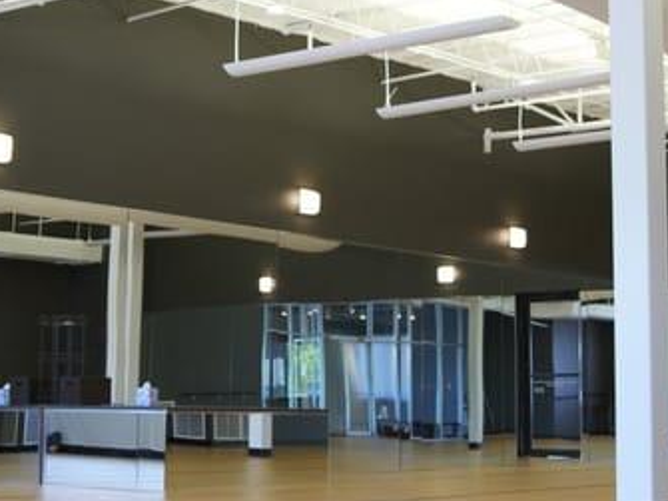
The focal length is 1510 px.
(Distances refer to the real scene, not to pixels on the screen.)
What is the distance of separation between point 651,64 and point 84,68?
5362mm

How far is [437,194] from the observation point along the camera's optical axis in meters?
16.4

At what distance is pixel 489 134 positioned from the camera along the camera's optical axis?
670 inches

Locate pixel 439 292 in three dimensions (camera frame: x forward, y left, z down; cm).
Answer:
(1652, -115, 46)

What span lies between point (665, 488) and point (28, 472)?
17.9 feet

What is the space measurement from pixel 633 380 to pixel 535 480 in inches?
217

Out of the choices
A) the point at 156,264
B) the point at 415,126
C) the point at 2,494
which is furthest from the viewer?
the point at 415,126

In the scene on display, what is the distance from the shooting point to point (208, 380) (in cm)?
1377

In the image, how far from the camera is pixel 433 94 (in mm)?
16384

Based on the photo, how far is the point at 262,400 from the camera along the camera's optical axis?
14167 millimetres

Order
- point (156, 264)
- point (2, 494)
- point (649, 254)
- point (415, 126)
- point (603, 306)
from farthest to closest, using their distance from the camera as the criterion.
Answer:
point (603, 306), point (415, 126), point (156, 264), point (2, 494), point (649, 254)

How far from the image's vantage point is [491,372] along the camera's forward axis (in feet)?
57.1

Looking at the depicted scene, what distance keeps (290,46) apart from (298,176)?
4.07 feet

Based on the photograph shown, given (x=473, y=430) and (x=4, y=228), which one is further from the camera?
(x=473, y=430)

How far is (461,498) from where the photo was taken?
438 inches

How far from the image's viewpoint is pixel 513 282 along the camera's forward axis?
17.9 meters

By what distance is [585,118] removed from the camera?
1889cm

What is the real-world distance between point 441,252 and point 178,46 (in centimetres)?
455

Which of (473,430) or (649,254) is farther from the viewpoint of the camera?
(473,430)

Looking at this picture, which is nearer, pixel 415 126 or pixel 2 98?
pixel 2 98

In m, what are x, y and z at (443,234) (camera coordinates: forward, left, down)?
(16.54, -1.20, -0.17)

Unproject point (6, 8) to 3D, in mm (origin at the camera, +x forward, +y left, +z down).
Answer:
(10854, 2339, -1726)

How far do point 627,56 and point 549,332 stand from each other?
981 cm
